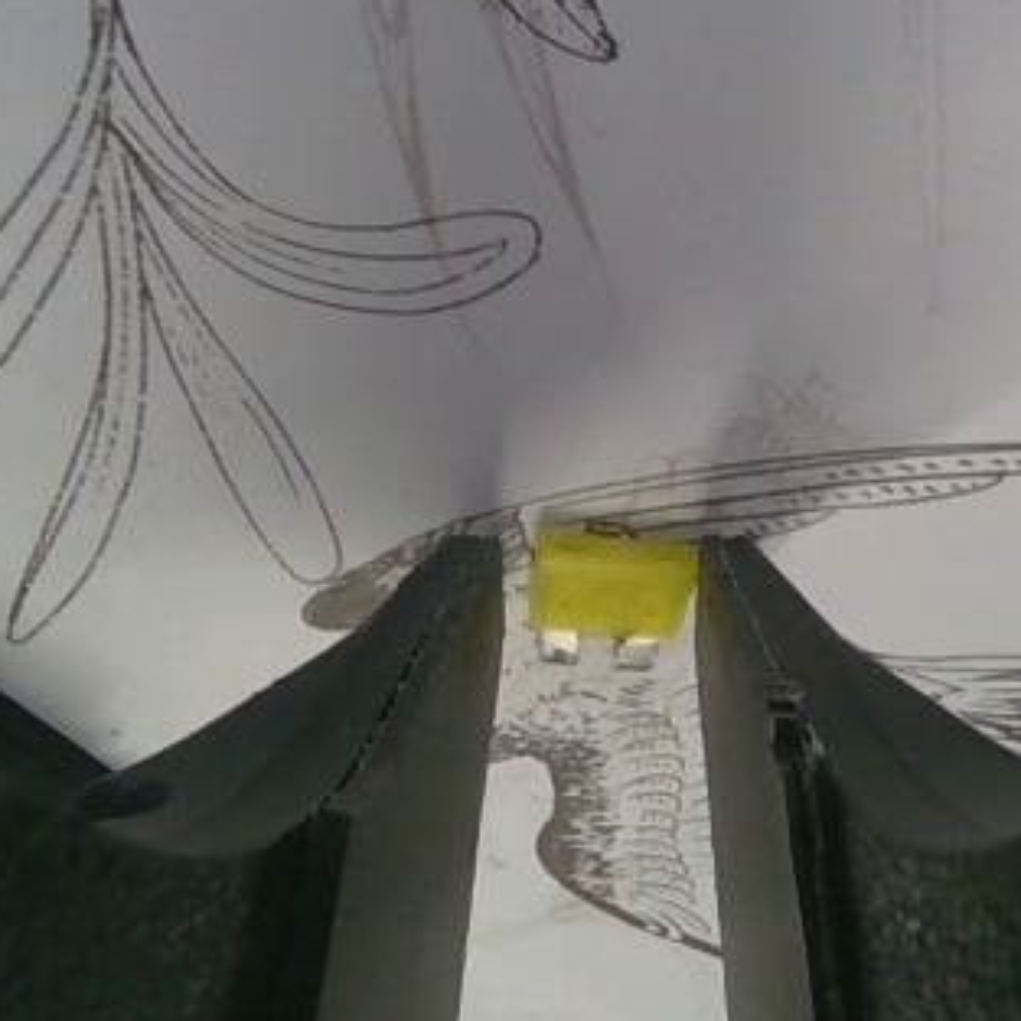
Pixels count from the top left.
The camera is 124 millimetres above the table.
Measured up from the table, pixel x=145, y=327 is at 0 millimetres.
